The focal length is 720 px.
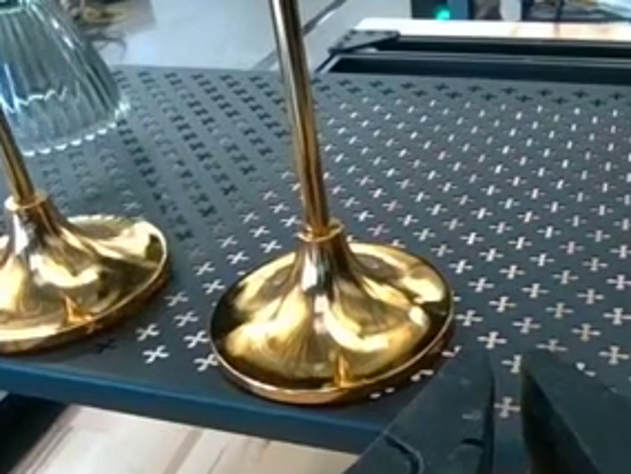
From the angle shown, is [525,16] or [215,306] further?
[525,16]

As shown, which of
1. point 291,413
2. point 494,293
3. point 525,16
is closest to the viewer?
point 291,413

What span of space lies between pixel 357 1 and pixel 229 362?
4045mm

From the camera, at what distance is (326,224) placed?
182mm

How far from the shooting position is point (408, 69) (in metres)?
0.714

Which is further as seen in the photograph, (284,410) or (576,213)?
(576,213)

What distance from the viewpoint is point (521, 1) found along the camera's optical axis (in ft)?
8.596

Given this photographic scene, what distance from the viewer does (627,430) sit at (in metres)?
0.071

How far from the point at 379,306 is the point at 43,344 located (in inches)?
3.67

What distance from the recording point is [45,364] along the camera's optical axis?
0.204 metres

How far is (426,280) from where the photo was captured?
196 millimetres

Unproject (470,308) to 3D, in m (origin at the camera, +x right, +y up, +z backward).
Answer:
(0.043, -0.020, -0.194)

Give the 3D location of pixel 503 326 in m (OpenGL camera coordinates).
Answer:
(0.050, -0.024, -0.186)

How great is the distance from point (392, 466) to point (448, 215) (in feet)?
0.570

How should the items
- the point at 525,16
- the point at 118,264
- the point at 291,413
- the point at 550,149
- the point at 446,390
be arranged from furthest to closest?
the point at 525,16, the point at 550,149, the point at 118,264, the point at 291,413, the point at 446,390

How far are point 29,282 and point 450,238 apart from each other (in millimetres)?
121

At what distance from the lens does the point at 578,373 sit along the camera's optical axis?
0.089m

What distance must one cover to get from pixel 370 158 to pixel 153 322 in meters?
0.109

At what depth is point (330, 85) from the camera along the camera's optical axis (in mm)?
343

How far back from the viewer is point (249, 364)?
0.183 m

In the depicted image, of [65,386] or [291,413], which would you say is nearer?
[291,413]

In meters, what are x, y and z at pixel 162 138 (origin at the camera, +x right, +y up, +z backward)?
(-0.062, 0.041, -0.320)

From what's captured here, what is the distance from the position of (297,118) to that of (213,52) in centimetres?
357.4
